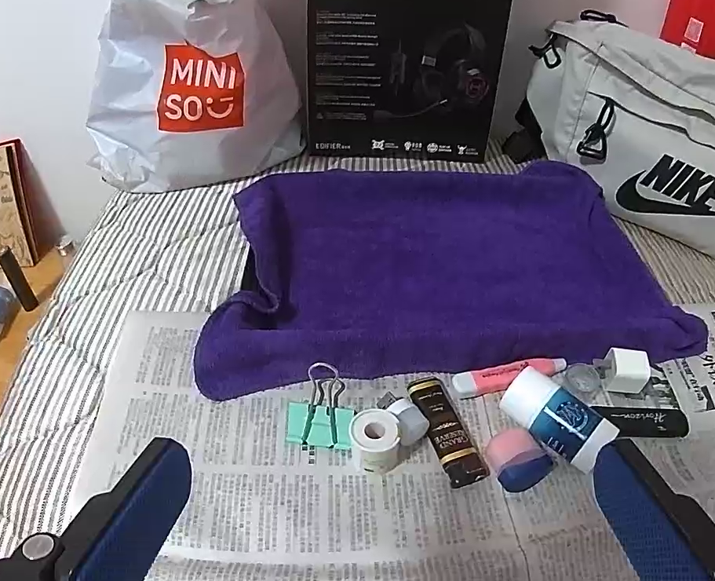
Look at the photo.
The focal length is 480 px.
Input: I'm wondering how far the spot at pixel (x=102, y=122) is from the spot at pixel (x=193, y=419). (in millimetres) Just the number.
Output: 351
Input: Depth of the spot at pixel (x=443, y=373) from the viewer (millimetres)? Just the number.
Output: 329
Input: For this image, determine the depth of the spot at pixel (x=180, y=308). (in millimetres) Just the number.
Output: 379
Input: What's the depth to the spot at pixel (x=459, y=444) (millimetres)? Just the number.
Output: 278
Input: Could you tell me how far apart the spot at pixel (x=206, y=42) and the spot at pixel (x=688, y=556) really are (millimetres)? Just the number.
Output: 441
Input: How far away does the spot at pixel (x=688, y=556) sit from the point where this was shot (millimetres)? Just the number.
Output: 57
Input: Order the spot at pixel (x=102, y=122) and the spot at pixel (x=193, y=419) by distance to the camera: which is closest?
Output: spot at pixel (x=193, y=419)
